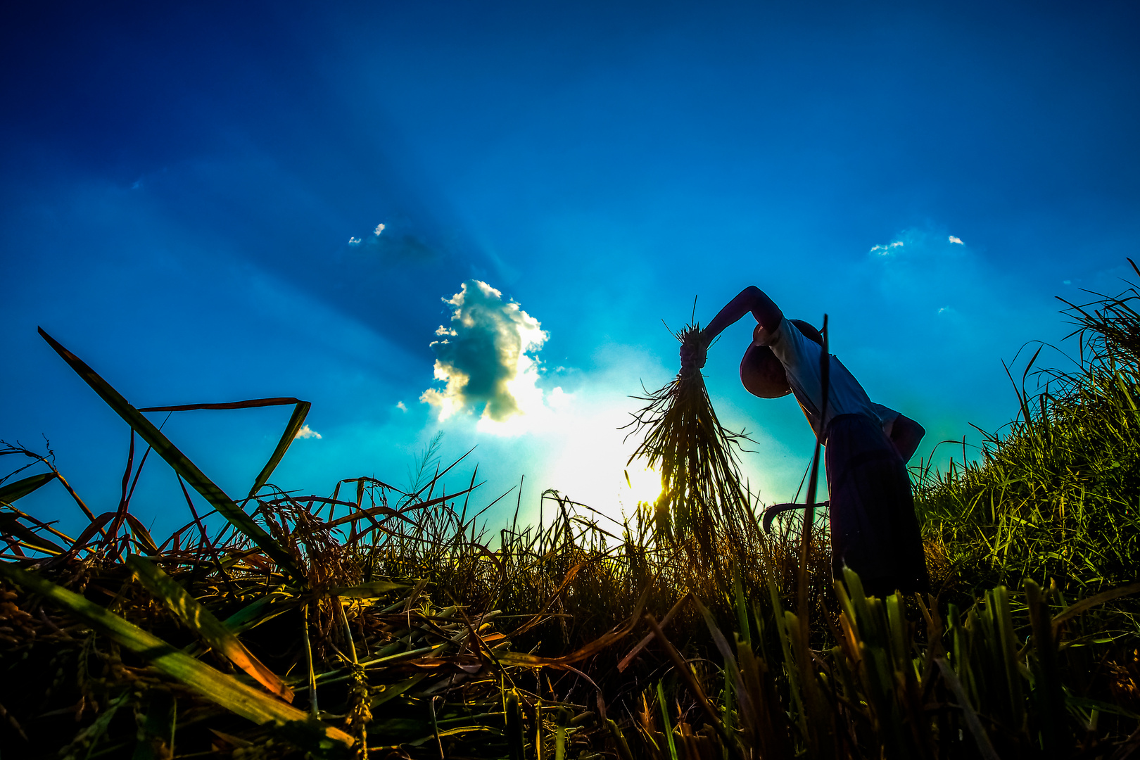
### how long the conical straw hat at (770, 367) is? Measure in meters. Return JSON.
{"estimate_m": 0.437}

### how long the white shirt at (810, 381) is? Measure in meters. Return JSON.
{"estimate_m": 0.714}

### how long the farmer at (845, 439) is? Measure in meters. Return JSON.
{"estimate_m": 1.384}

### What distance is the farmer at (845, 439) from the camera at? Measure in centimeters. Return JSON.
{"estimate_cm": 238.0}

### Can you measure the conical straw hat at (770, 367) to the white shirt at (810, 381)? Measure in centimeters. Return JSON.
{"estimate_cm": 33.0}

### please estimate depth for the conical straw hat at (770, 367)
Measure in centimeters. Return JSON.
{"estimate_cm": 287.4}

